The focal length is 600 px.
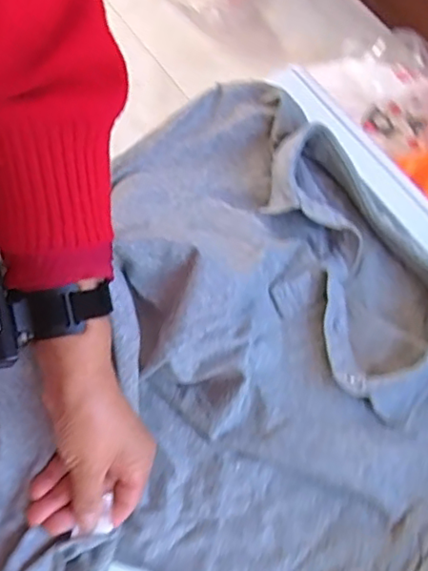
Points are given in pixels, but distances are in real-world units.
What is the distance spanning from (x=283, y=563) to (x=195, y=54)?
1.555 m

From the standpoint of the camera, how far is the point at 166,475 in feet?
1.569

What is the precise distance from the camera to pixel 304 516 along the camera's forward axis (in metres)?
0.484

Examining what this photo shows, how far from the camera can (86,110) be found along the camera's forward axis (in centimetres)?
36.7

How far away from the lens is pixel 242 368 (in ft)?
1.555

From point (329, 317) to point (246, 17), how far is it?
139.9cm

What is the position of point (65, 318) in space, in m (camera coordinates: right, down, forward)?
(-0.101, 0.023, 0.398)

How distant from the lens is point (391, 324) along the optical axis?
21.76 inches

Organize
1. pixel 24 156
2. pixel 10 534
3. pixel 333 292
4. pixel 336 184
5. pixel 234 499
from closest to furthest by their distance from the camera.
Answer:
1. pixel 24 156
2. pixel 10 534
3. pixel 234 499
4. pixel 333 292
5. pixel 336 184

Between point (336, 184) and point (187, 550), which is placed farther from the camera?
point (336, 184)

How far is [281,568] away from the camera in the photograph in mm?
467

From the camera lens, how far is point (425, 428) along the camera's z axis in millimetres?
528

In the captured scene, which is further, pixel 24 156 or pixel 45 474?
pixel 45 474

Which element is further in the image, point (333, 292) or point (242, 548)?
point (333, 292)

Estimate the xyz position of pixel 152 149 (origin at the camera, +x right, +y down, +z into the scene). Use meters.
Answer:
(-0.062, -0.136, 0.599)

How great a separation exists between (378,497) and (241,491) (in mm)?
108

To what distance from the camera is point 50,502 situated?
43.5 centimetres

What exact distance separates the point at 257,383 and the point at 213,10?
146.1 centimetres

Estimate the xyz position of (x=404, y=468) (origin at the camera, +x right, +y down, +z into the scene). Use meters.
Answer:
(0.153, 0.149, 0.505)

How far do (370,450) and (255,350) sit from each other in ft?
0.398

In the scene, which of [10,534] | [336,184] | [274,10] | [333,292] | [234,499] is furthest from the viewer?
[274,10]

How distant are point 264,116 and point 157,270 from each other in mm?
236

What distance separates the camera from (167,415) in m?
0.496
